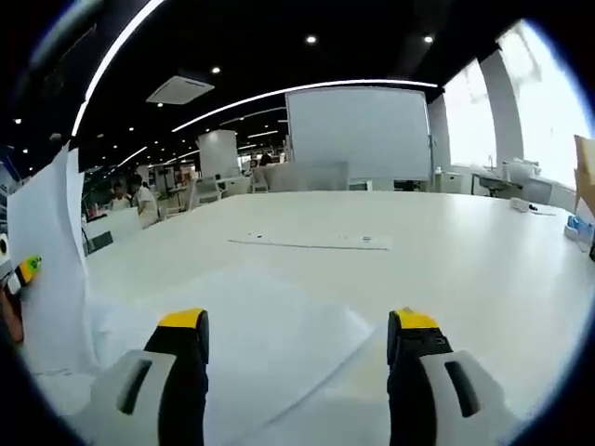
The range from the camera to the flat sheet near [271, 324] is 16.2 centimetres.
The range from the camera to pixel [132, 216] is 149.3 centimetres.
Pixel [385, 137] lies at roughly 100.7 centimetres from the camera.
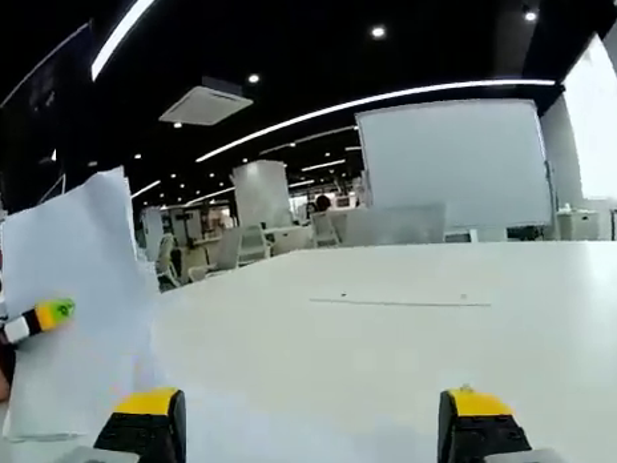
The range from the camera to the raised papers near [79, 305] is 22.3 centimetres.
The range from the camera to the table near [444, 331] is 28.0 centimetres.
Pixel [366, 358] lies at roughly 25.5 centimetres from the camera.
